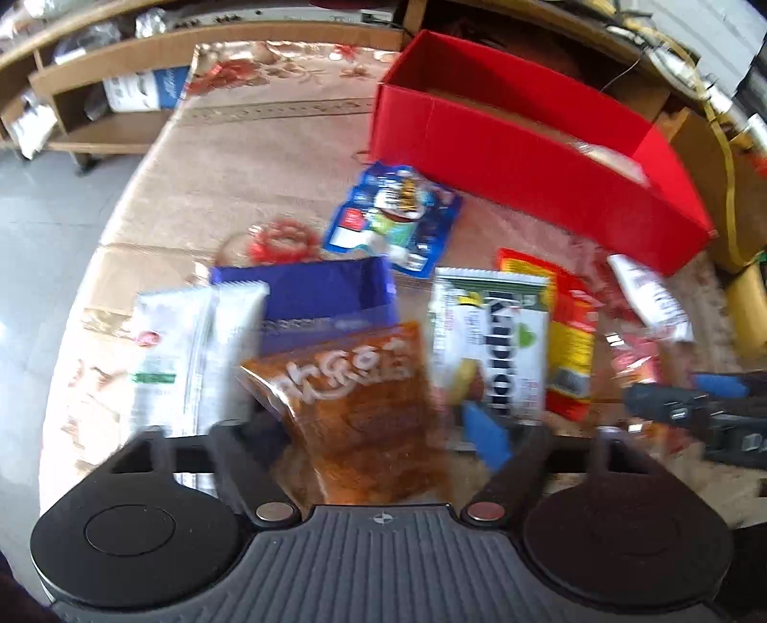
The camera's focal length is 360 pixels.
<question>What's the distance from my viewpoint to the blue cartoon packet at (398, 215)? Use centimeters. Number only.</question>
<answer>21</answer>
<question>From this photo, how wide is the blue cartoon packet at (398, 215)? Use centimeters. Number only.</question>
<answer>7</answer>
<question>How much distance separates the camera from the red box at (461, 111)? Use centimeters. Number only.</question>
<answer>19</answer>
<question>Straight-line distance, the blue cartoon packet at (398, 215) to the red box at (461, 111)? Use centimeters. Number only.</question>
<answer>8</answer>
